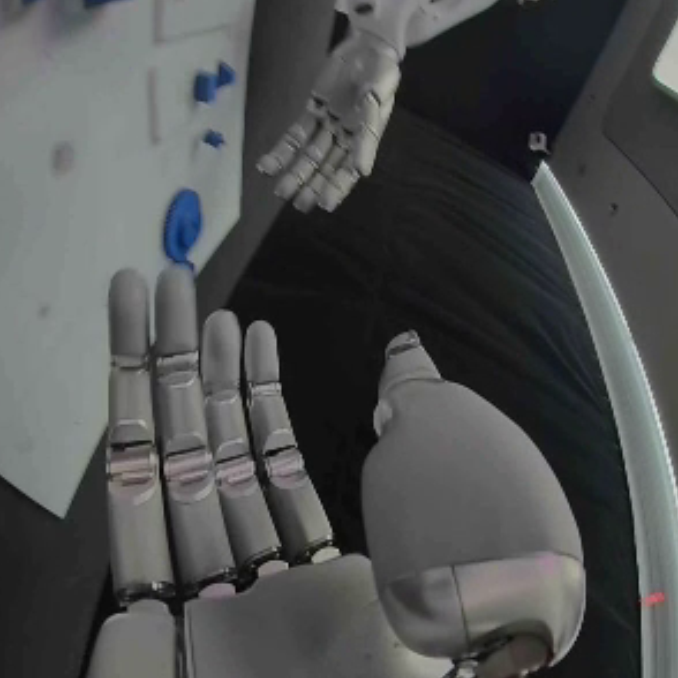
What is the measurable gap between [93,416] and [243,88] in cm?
33.3

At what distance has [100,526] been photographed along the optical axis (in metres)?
0.255

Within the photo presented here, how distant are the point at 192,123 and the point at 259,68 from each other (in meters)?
0.158

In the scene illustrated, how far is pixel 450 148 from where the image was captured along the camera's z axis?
2365 millimetres

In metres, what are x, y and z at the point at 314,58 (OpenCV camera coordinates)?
(-0.049, -0.459, 0.544)

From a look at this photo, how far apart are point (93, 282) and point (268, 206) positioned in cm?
44.2

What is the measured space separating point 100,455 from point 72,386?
0.292ft

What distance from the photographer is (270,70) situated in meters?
0.386

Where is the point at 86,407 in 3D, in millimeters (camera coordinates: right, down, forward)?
(-216, 41, 210)

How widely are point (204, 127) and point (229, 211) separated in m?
0.144

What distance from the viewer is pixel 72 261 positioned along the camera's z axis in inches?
6.34

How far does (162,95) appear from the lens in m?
0.203

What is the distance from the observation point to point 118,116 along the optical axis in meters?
0.167

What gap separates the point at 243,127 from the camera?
1.238ft

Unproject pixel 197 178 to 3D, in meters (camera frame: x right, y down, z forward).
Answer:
(-0.153, -0.143, 0.305)

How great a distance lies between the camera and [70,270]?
161mm

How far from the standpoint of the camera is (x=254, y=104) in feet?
1.252
